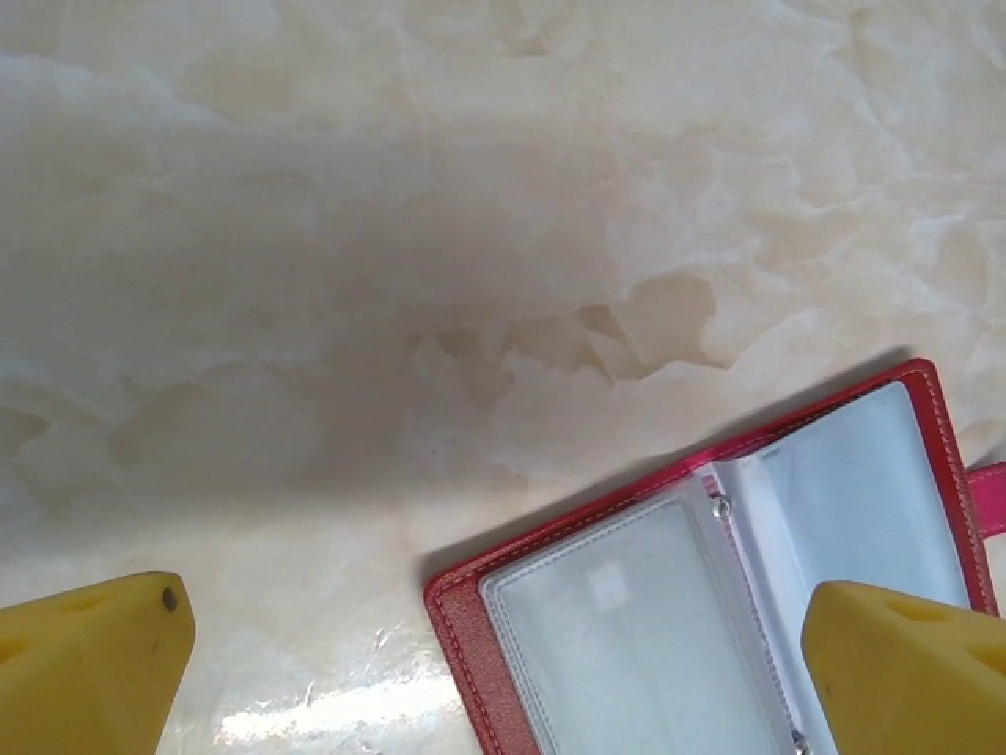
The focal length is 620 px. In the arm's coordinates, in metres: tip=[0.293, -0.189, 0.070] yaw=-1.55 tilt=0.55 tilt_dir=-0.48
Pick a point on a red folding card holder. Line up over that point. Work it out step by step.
Red folding card holder: pixel (634, 625)
Going straight down, the gripper lands at: (430, 530)
Error right in the image ≈ 0.051 m
Error up in the image ≈ -0.025 m
Image right, in the arm's axes = (cos(yaw), sin(yaw)) = (cos(-1.55), sin(-1.55)) = (0.021, -1.000)
Image up, in the arm's axes = (-sin(yaw), cos(yaw)) = (1.000, 0.021)
Move = error right × image right + error up × image up = 0.051 × (0.021, -1.000) + (-0.025) × (1.000, 0.021) = (-0.024, -0.052) m
Target = tip + move = (0.293, -0.189) + (-0.024, -0.052) = (0.269, -0.241) m
Distance to move = √((-0.024)² + (-0.052)²) = 0.057 m
Lined up already (within 0.02 m)? 0.057 ≥ 0.02, so no
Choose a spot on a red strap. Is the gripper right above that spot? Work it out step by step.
Red strap: pixel (986, 480)
Going straight down, the gripper lands at: (430, 530)
Error right in the image ≈ 0.170 m
Error up in the image ≈ 0.007 m
Image right, in the arm's axes = (cos(yaw), sin(yaw)) = (cos(-1.55), sin(-1.55)) = (0.021, -1.000)
Image up, in the arm's axes = (-sin(yaw), cos(yaw)) = (1.000, 0.021)
Move = error right × image right + error up × image up = 0.170 × (0.021, -1.000) + 0.007 × (1.000, 0.021) = (0.011, -0.170) m
Target = tip + move = (0.293, -0.189) + (0.011, -0.170) = (0.304, -0.359) m
Distance to move = √(0.011² + (-0.170)²) = 0.170 m
Lined up (within 0.02 m)? 0.170 ≥ 0.02, so no
